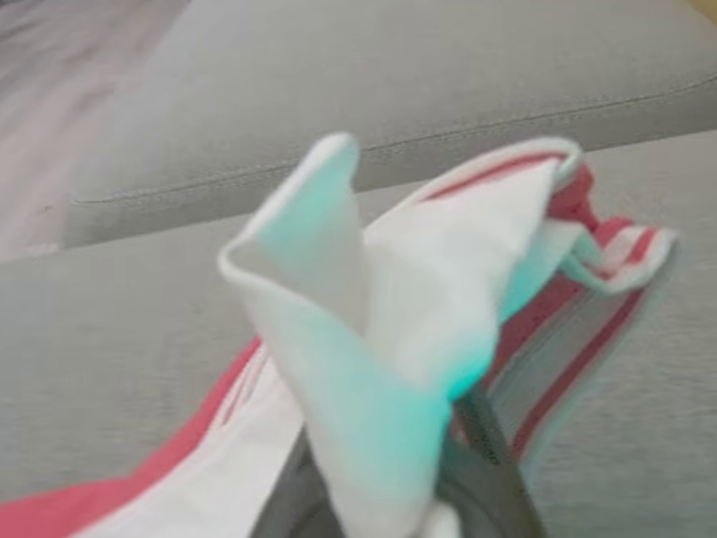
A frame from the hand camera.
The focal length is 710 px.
- extra depth of the spot at (247, 28) over the spot at (125, 223): 17.4 cm
- extra depth of the spot at (620, 178) over the spot at (577, 482): 14.0 cm
- extra depth of the spot at (122, 265) over the spot at (567, 528): 17.2 cm
- the spot at (616, 399) z distance from camera: 20.2 cm
- straight-line distance the spot at (620, 178) to the spot at (616, 399): 15.0 cm
